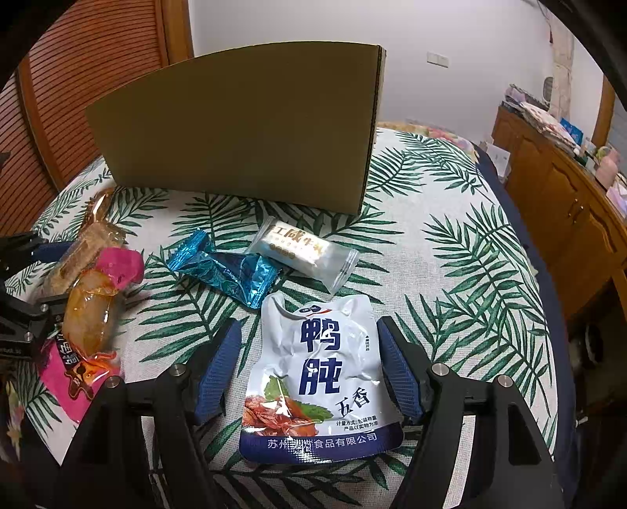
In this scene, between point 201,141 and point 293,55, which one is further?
point 201,141

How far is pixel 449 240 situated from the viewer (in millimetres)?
164

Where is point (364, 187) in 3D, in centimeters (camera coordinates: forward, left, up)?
(15.7, -3.9, 5.0)

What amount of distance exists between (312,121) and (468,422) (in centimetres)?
19.2

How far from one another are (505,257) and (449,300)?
0.270ft

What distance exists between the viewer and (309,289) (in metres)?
0.139

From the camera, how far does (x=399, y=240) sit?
16.3cm

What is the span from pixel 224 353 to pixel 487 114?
227.1cm

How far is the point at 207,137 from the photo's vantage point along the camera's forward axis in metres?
0.154

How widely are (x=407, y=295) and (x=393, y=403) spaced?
0.221 feet

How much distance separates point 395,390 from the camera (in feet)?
0.265

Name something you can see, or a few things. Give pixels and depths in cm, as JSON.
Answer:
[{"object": "leaf-print desk", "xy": [451, 282], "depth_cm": 14.0}, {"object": "white pouch", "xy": [318, 376], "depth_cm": 9.2}, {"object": "cardboard box", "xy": [235, 133], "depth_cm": 14.7}]

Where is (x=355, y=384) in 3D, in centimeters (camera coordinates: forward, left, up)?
(9.2, -2.1, -5.3)

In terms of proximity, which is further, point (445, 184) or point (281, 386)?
point (445, 184)

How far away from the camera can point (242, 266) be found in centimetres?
13.9

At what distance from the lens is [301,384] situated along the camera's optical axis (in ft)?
0.293

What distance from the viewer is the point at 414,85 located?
133.9 cm

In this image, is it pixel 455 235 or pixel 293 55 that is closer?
pixel 293 55
